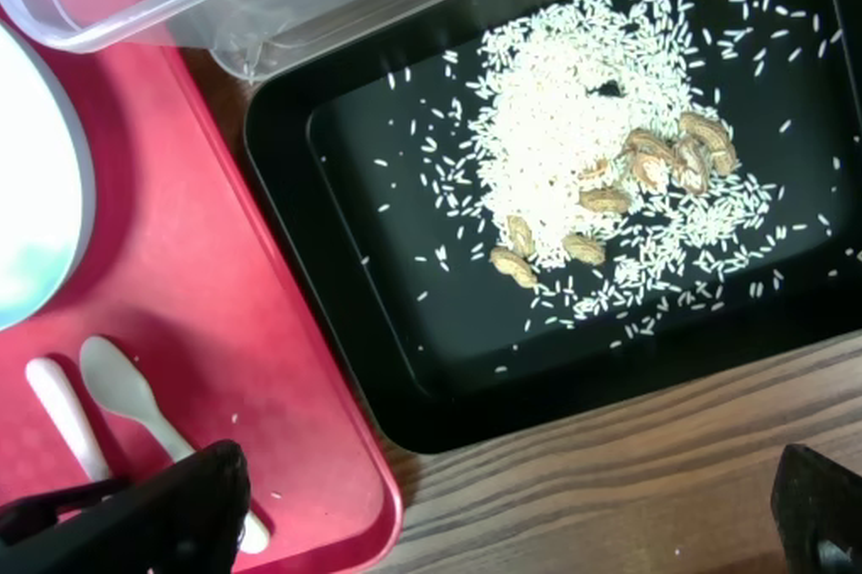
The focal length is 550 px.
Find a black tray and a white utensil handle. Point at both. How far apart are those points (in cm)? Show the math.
Black tray: pixel (422, 353), depth ≈ 29.4 cm
White utensil handle: pixel (46, 378), depth ≈ 31.0 cm
Gap in the image plane ≈ 21.8 cm
Depth gap = 31.0 − 29.4 = 1.6 cm
Distance = √(gap in the image plane² + depth gap²) = √(21.8² + 1.6²) = 21.9 cm
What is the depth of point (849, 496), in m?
0.075
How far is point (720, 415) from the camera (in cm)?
29.2
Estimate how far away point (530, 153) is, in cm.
25.7
